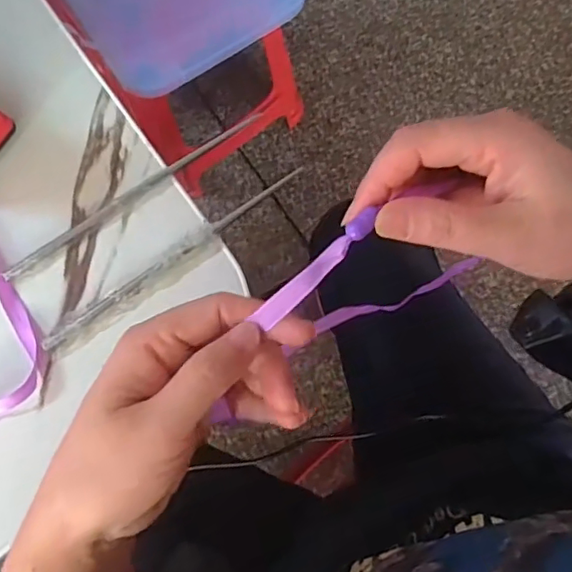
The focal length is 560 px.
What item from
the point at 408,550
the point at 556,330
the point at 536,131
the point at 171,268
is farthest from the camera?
the point at 171,268

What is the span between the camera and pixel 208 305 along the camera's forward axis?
0.803ft

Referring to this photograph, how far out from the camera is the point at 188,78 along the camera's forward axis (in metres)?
0.690

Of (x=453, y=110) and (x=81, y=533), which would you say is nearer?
(x=81, y=533)

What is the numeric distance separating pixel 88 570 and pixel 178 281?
0.515ft

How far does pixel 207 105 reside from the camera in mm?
1119

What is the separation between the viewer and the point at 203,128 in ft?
3.693

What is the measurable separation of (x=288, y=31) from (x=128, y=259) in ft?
3.157

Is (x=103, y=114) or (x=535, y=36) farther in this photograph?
(x=535, y=36)

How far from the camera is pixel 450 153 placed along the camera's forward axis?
0.708 feet

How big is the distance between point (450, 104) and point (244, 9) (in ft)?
1.912

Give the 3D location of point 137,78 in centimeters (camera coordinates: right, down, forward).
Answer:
(-18.2, -25.6, 67.5)

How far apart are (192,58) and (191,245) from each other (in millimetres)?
436

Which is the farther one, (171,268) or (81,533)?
(171,268)

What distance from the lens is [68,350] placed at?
33.7 cm

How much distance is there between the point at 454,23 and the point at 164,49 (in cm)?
73.1

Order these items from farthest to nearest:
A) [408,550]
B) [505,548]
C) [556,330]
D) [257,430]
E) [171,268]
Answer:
[257,430] → [171,268] → [408,550] → [556,330] → [505,548]

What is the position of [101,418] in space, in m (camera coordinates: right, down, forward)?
(-0.071, 0.050, 0.229)

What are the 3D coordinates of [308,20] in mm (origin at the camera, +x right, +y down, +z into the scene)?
(49, -572, 1151)

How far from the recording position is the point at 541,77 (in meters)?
1.101

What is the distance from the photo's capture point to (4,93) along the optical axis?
37.3 cm

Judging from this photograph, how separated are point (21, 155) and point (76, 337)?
128mm

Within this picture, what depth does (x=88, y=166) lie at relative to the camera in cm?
36.2
